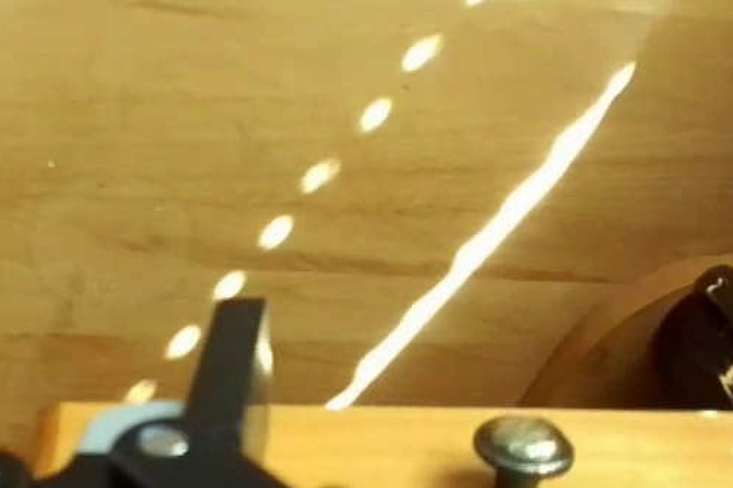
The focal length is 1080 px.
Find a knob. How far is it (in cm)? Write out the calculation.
Location: (522, 446)
Edges: (485, 422), (542, 481)
Span in the image = √((542 - 485)² + (481 - 422)²) = 82 px
Actual span ≈ 1.7 cm
Distance from the camera = focal length × actual span / span in the image = 1080 × 1.7 / 82 = 22.4 cm
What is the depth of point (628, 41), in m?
0.399
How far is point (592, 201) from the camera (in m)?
0.425
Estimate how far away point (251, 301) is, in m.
0.150
